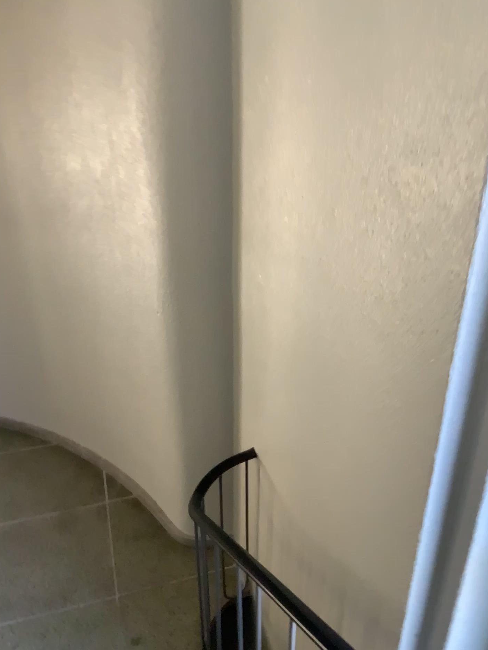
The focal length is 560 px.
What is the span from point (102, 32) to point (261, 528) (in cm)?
224

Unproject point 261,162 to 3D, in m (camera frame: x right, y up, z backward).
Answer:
(0.06, 0.56, -1.91)

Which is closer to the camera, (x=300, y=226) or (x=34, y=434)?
(x=300, y=226)

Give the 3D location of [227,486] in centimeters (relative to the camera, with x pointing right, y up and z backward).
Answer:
(-8, -80, -274)

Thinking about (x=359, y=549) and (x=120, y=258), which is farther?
(x=120, y=258)

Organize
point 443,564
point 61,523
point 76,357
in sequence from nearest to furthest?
1. point 443,564
2. point 61,523
3. point 76,357

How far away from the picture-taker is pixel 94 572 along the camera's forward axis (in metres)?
2.95

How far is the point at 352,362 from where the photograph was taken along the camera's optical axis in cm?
142

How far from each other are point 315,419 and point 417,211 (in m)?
0.84

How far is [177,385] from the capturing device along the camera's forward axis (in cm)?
269

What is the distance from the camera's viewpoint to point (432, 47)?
948mm

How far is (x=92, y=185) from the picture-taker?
2.73 metres

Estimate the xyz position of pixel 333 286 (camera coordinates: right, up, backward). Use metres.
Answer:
(0.24, 0.10, -1.48)

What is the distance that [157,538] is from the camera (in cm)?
315

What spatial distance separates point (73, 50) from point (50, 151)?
0.59 metres

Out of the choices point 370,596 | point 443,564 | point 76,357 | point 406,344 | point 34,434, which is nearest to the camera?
point 406,344

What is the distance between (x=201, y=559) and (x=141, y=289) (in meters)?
1.28

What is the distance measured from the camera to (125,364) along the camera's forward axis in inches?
121

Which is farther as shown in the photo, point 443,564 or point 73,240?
point 73,240

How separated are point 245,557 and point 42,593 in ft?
5.61

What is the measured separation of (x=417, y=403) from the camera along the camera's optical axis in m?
1.15

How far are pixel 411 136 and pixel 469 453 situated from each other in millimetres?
631

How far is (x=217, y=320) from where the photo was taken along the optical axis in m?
2.56
